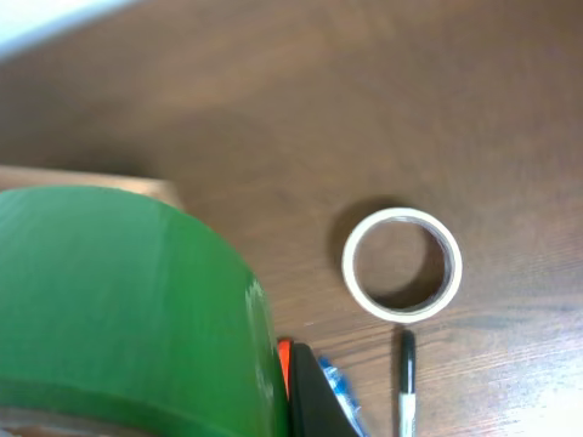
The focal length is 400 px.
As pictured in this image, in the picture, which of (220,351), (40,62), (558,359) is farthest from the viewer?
(40,62)

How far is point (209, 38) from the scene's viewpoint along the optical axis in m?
0.389

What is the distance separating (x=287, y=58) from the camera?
37.5 cm

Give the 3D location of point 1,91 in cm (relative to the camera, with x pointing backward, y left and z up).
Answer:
(-42.2, 32.6, 14.3)

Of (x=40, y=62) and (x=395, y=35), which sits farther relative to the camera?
(x=40, y=62)

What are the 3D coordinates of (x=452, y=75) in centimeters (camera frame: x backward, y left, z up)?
(-35.1, -14.1, 12.5)

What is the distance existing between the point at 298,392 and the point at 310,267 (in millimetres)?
285

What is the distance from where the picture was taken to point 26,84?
418mm

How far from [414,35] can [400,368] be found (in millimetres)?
292

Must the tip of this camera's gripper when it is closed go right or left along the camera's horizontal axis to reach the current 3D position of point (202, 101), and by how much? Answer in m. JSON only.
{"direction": "left", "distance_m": 0.083}

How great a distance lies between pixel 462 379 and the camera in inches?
13.04

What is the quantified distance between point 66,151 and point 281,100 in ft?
0.770

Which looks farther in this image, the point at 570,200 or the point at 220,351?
the point at 570,200

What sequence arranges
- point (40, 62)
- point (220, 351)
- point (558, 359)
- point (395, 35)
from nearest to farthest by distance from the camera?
point (220, 351)
point (558, 359)
point (395, 35)
point (40, 62)

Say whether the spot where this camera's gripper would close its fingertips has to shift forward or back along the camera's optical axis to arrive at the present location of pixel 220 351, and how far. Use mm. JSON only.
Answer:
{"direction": "back", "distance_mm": 31}

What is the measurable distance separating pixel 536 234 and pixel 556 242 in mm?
16

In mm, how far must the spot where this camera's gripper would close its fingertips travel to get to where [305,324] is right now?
266

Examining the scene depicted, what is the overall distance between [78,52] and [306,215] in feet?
1.002

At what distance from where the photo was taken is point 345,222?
35.5 centimetres

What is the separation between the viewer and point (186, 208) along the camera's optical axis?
1.242 feet

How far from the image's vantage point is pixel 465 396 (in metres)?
0.330

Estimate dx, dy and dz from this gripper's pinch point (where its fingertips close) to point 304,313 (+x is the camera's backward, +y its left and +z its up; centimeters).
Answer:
(-25.9, -1.6, -5.1)

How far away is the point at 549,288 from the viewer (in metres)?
0.327

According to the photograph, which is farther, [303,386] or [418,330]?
[418,330]

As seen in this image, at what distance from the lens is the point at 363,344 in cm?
34.5

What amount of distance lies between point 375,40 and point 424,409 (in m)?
0.326

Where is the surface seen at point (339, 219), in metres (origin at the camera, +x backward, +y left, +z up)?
(-0.356, -0.042, -0.001)
